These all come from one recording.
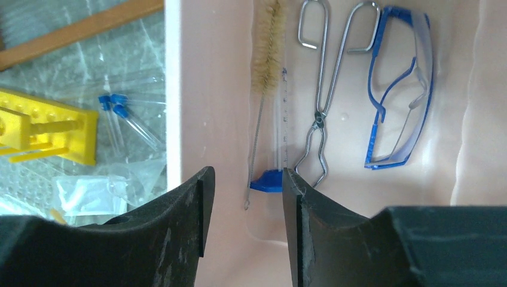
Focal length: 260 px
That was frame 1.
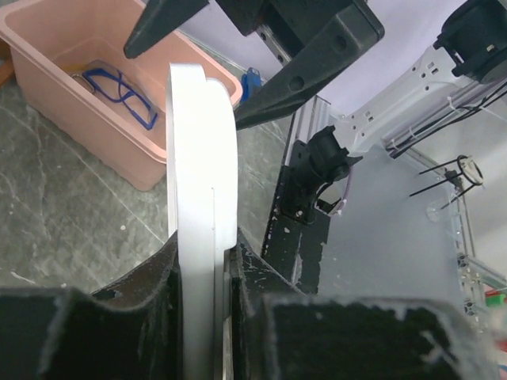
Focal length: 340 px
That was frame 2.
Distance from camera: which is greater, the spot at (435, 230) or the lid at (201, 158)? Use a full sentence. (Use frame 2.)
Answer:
Measured from the camera, the farther of the spot at (435, 230) and the lid at (201, 158) is the spot at (435, 230).
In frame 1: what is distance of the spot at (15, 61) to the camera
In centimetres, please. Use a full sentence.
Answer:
The camera is separated from the spot at (15, 61) by 36.3 centimetres.
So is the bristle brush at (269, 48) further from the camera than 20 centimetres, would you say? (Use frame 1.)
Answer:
yes
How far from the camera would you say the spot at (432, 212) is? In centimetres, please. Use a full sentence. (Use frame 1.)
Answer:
The depth of the spot at (432, 212) is 3.5 centimetres.
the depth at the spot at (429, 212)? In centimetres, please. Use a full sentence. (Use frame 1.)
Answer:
The image puts the spot at (429, 212) at a depth of 3.5 centimetres.
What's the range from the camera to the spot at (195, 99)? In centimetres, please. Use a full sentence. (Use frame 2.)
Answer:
The spot at (195, 99) sits 10.6 centimetres from the camera.
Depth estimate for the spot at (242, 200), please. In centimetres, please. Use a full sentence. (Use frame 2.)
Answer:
Relative to the camera, the spot at (242, 200) sits at a depth of 62.1 centimetres.
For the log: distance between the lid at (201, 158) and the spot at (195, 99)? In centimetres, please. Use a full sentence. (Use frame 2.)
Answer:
The actual distance between the lid at (201, 158) and the spot at (195, 99) is close to 2.0 centimetres.
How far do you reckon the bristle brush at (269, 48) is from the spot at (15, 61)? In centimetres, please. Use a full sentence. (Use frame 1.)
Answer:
The real-world distance between the bristle brush at (269, 48) and the spot at (15, 61) is approximately 37.5 centimetres.
